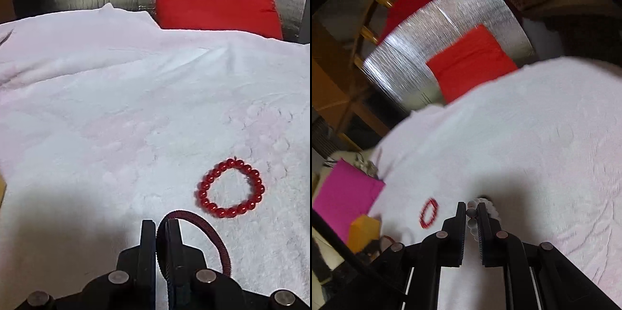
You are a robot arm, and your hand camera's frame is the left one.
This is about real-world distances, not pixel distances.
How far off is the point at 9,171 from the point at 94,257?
146 mm

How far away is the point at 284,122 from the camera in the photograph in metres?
0.294

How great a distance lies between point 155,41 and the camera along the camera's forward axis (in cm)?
48.5

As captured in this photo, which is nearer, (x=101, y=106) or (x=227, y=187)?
(x=227, y=187)

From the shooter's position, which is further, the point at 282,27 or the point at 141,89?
the point at 282,27

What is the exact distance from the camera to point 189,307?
0.221 ft

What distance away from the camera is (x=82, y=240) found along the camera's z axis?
7.61 inches

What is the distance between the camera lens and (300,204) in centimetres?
20.8

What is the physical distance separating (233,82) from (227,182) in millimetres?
202

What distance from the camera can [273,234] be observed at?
7.48 inches

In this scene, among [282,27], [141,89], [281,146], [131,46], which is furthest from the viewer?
[282,27]

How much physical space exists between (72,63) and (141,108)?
0.216m

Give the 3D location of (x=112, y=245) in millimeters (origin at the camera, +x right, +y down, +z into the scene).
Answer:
(-34, 71, 191)

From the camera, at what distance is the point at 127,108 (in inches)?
12.85

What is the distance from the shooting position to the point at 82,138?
11.24 inches

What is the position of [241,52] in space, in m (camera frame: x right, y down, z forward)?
(0.180, -0.214, 0.480)

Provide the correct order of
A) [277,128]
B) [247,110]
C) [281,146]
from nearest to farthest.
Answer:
[281,146] < [277,128] < [247,110]

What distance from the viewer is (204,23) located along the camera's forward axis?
2.113ft

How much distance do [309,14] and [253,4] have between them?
39.0 cm

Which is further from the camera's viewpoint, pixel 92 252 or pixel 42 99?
pixel 42 99

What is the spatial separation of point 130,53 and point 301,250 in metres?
0.428

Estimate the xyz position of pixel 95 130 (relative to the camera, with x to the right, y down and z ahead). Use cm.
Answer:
(-7.0, -2.9, 29.6)

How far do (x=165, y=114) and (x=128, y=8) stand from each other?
0.740 metres
